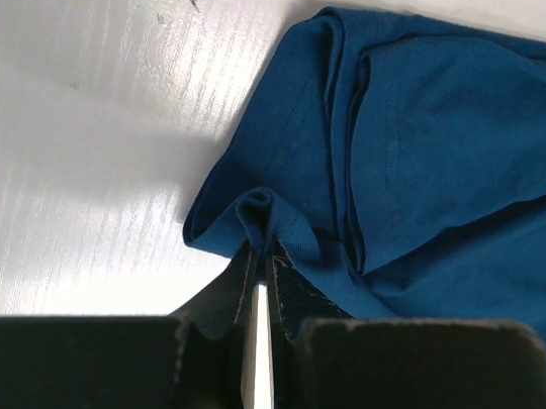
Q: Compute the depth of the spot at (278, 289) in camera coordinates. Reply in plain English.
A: It's about 9.4 centimeters away.
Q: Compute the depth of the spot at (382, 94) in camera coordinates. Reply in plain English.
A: It's about 17.4 centimeters away.
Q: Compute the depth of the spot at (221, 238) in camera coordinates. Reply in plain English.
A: It's about 17.4 centimeters away.
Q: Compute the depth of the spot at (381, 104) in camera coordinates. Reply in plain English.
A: It's about 17.8 centimeters away.
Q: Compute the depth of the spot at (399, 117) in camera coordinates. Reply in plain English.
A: It's about 18.5 centimeters away.
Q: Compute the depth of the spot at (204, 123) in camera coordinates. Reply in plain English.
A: It's about 15.5 centimeters away.
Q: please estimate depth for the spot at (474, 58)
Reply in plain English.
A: It's roughly 18.4 centimeters from the lens.
